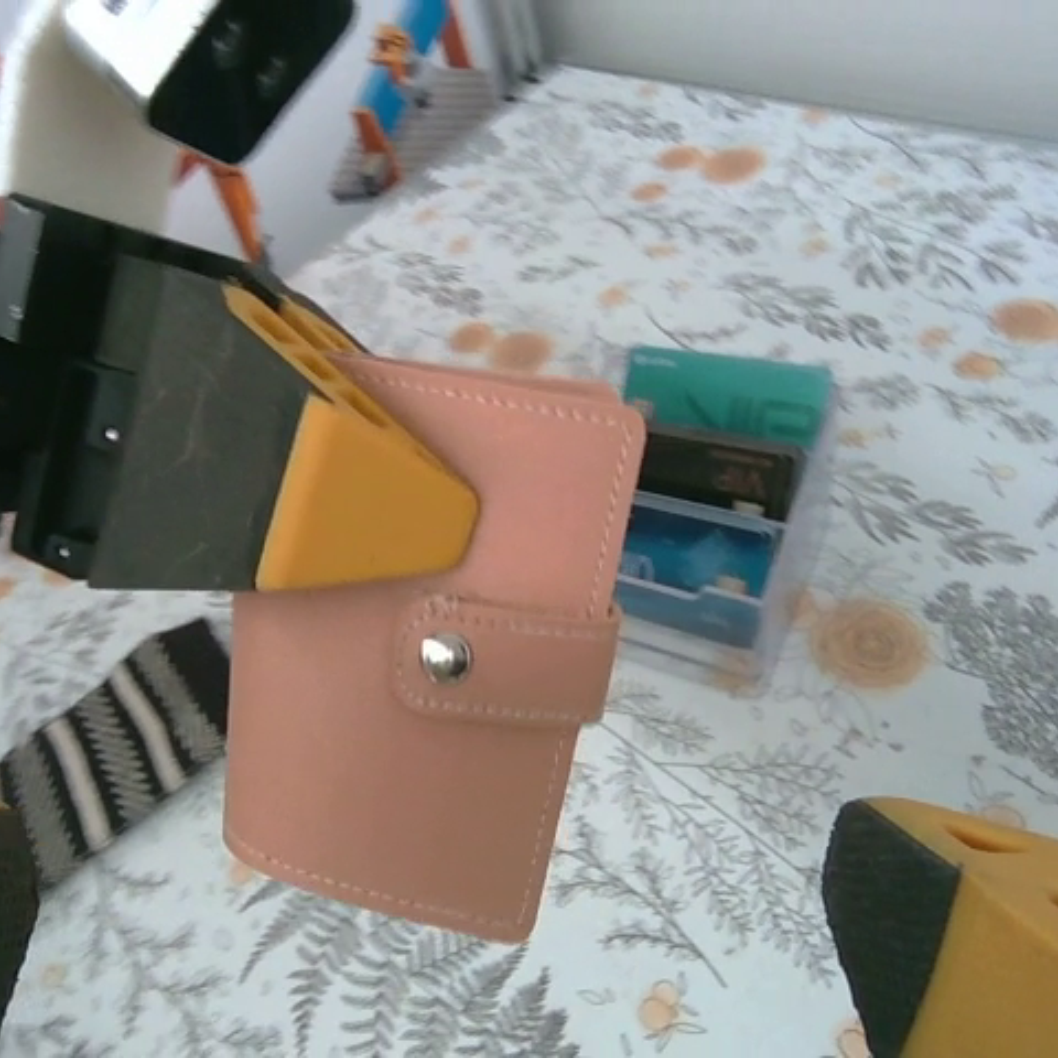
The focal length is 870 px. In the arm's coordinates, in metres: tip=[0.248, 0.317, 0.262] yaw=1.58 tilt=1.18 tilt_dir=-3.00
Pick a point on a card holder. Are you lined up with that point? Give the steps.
Card holder: at (424, 728)
Spot straight below the gripper: below the image
Offset right in the image ≈ -0.021 m
Offset up in the image ≈ 0.045 m
Image right, in the arm's axes = (cos(yaw), sin(yaw)) = (cos(1.58), sin(1.58)) = (-0.009, 1.000)
Image up, in the arm's axes = (-sin(yaw), cos(yaw)) = (-1.000, -0.009)
Move = offset right · image right + offset up · image up = -0.021 · (-0.009, 1.000) + 0.045 · (-1.000, -0.009) = (-0.045, -0.021) m
New position = tip + move = (0.248, 0.317) + (-0.045, -0.021) = (0.203, 0.296) m
Distance to move = √((-0.045)² + (-0.021)²) = 0.050 m
Lined up (within 0.02 m)? 0.050 ≥ 0.02, so no
